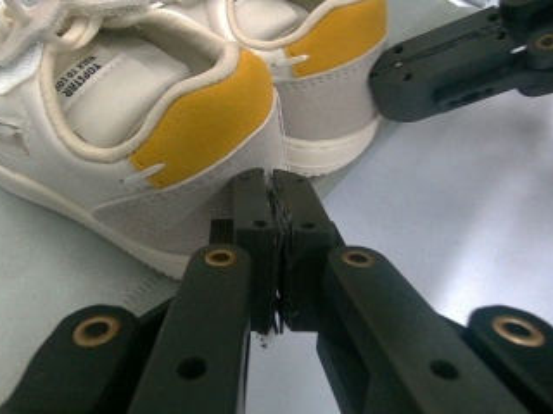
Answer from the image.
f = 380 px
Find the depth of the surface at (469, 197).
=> 17.6 centimetres
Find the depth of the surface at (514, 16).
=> 13.5 centimetres
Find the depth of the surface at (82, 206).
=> 10.8 centimetres
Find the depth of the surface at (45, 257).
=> 13.7 centimetres
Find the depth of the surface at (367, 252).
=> 7.6 centimetres
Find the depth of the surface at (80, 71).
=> 10.0 centimetres
